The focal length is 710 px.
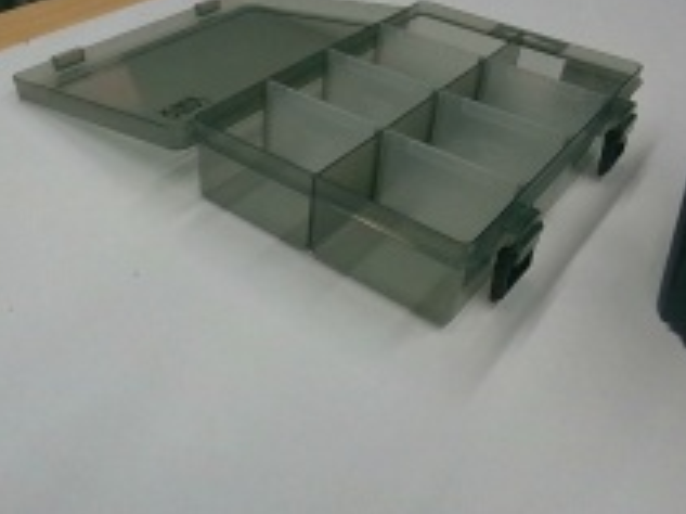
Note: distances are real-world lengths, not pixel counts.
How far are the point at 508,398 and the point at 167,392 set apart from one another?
11.5 cm

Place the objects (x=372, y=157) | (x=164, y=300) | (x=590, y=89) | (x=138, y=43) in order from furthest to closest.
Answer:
(x=138, y=43) > (x=590, y=89) > (x=372, y=157) > (x=164, y=300)

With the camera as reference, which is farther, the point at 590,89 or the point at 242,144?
the point at 590,89

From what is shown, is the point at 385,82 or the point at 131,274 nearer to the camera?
the point at 131,274

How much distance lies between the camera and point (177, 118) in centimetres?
35.3

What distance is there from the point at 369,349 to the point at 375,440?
39 mm

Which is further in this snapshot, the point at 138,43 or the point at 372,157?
the point at 138,43

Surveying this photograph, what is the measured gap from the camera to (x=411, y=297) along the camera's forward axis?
0.893 feet

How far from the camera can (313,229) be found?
0.932 ft

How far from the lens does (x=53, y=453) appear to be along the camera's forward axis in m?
0.211

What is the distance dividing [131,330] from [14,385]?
4.4 centimetres

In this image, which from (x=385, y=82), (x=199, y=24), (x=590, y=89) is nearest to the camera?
(x=385, y=82)

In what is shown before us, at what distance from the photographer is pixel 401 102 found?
342mm

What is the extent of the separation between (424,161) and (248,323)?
0.323 ft

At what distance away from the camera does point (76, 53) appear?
1.308ft

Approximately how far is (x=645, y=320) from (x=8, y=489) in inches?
9.21

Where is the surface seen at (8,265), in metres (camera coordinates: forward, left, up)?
(0.271, 0.135, -0.004)

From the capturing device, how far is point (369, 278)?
0.280 metres

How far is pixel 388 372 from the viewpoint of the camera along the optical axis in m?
0.253

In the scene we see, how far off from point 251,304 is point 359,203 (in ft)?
0.185

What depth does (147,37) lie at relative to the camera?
443 mm

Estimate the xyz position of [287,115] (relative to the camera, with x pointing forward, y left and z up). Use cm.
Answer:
(32.2, 2.6, 6.5)

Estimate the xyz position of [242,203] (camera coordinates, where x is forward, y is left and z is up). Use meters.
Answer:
(0.302, 0.044, 0.023)
